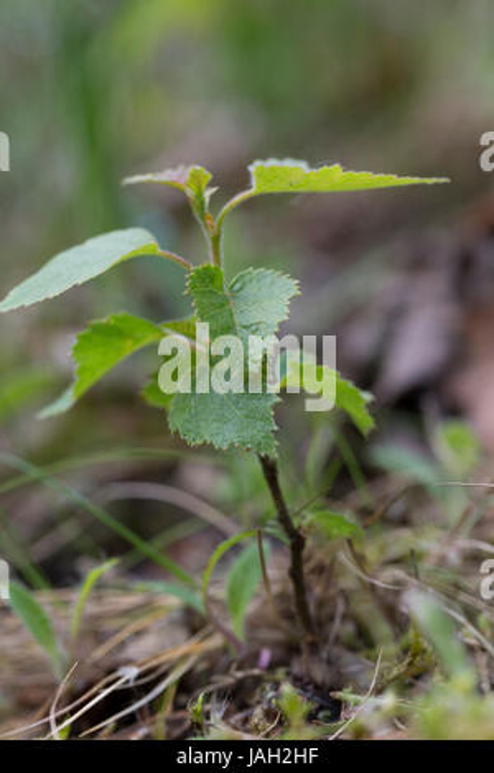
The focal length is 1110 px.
From the image, estimate how long the green leaf at (x=321, y=178) really is. Answer in metres. A rough figure will do.

about 0.04 meters

What is the depth value of the green leaf at (x=321, y=178), in metres? A rough figure will do.

about 0.22 meters

Estimate, in the real 3D scene, the distance from the small new leaf at (x=343, y=392) to the green leaf at (x=321, y=178). Answer in metres. A rough figure will do.

about 0.04 meters

